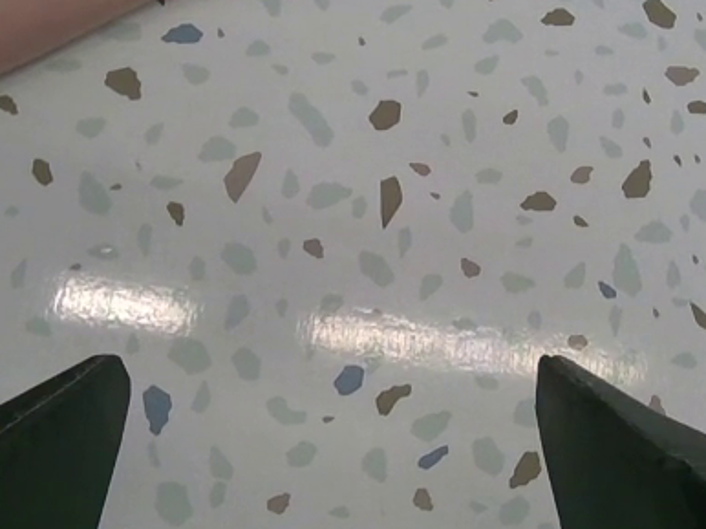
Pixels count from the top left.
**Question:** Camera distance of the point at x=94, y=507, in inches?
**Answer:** 5.2

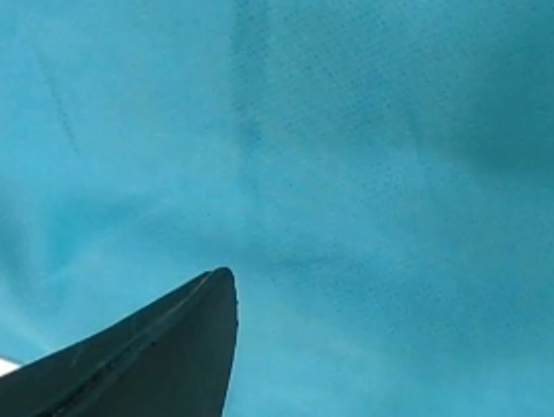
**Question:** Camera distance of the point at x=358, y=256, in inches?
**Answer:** 8.2

